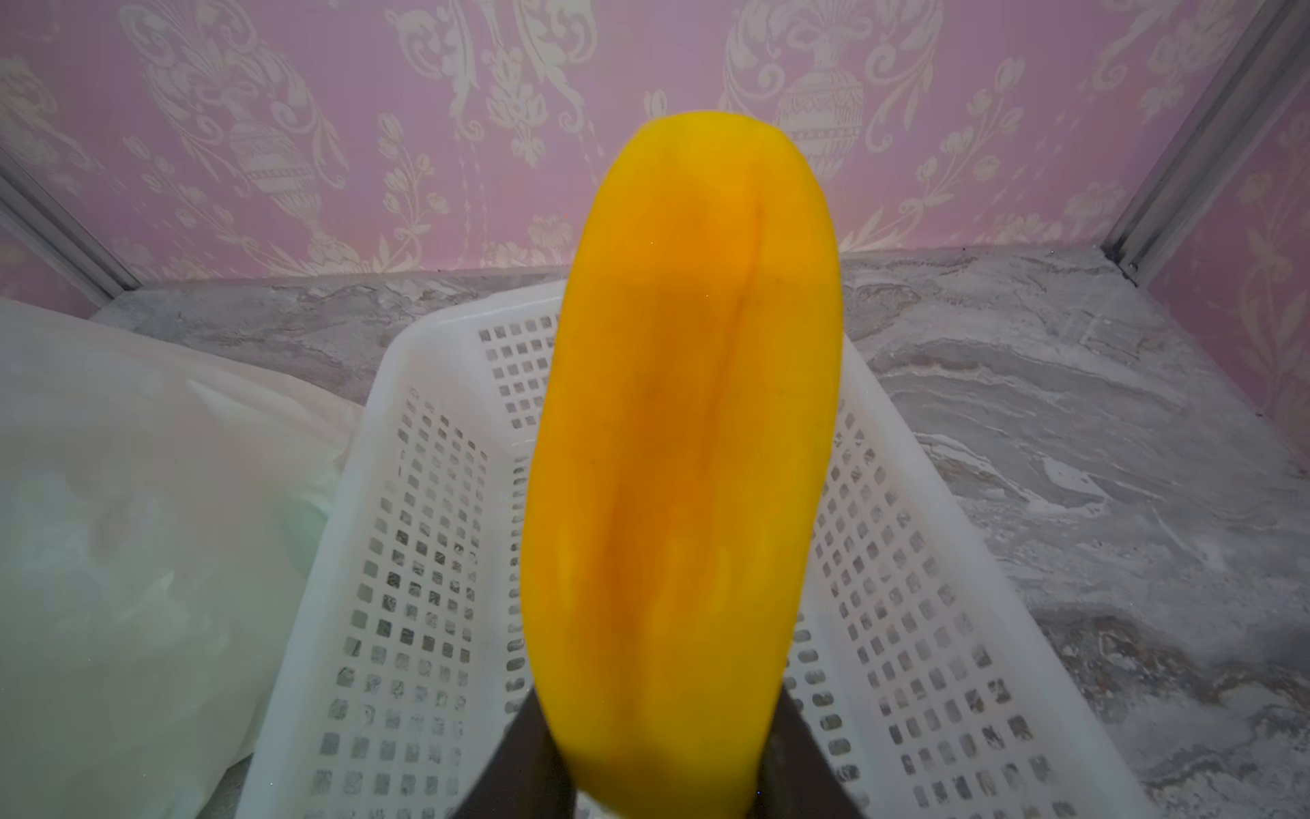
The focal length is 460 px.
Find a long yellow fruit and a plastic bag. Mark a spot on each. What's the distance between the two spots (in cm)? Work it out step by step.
Long yellow fruit: pixel (684, 441), depth ≈ 6.6 cm
Plastic bag: pixel (175, 456), depth ≈ 21.4 cm
Gap across the image ≈ 23.1 cm
Depth gap = 21.4 - 6.6 = 14.8 cm
Distance = √(gap across the image² + depth gap²) = √(23.1² + 14.8²) = 27.4 cm
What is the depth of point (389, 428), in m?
0.245
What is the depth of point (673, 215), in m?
0.076
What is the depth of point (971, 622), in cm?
16.8
